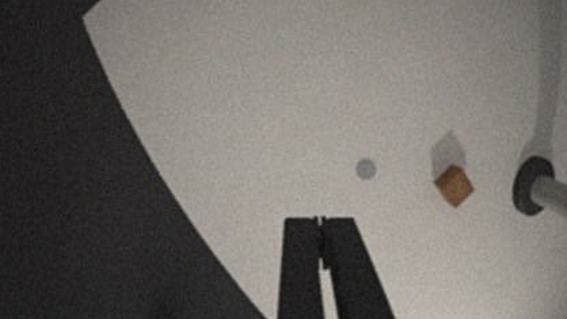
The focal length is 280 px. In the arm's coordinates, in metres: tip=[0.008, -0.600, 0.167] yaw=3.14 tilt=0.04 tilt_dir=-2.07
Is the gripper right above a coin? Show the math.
Coin: at (366, 170)
Where the gripper would land: (300, 149)
Offset right in the picture ≈ 0.074 m
Offset up in the picture ≈ -0.023 m
Picture right, in the arm's axes = (cos(yaw), sin(yaw)) = (cos(3.14), sin(3.14)) = (-1.000, 0.002)
Picture up, in the arm's axes = (-sin(yaw), cos(yaw)) = (-0.002, -1.000)
Move = offset right × picture right + offset up × picture up = 0.074 × (-1.000, 0.002) + (-0.023) × (-0.002, -1.000) = (-0.074, 0.023) m
Target = tip + move = (0.008, -0.600) + (-0.074, 0.023) = (-0.066, -0.577) m
Length of the move = √((-0.074)² + 0.023²) = 0.077 m
Lined up (within 0.02 m)? 0.077 ≥ 0.02, so no
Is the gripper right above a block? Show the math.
Block: at (453, 185)
Where the gripper would land: (300, 149)
Offset right in the picture ≈ 0.176 m
Offset up in the picture ≈ -0.035 m
Picture right, in the arm's axes = (cos(yaw), sin(yaw)) = (cos(3.14), sin(3.14)) = (-1.000, 0.002)
Picture up, in the arm's axes = (-sin(yaw), cos(yaw)) = (-0.002, -1.000)
Move = offset right × picture right + offset up × picture up = 0.176 × (-1.000, 0.002) + (-0.035) × (-0.002, -1.000) = (-0.176, 0.035) m
Target = tip + move = (0.008, -0.600) + (-0.176, 0.035) = (-0.168, -0.565) m
Length of the move = √((-0.176)² + 0.035²) = 0.179 m
Lined up (within 0.02 m)? 0.179 ≥ 0.02, so no
